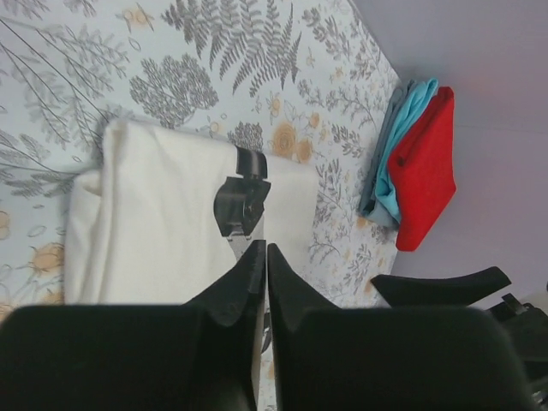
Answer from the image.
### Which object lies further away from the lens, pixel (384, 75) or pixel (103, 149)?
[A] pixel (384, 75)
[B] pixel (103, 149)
A

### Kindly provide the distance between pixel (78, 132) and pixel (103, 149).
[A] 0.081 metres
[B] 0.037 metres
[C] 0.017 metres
C

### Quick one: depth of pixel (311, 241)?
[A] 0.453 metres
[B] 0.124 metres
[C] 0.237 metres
A

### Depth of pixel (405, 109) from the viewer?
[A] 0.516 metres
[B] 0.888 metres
A

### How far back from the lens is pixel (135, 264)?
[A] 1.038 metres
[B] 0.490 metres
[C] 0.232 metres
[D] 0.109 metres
C

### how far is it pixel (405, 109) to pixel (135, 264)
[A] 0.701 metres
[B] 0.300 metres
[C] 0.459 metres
C

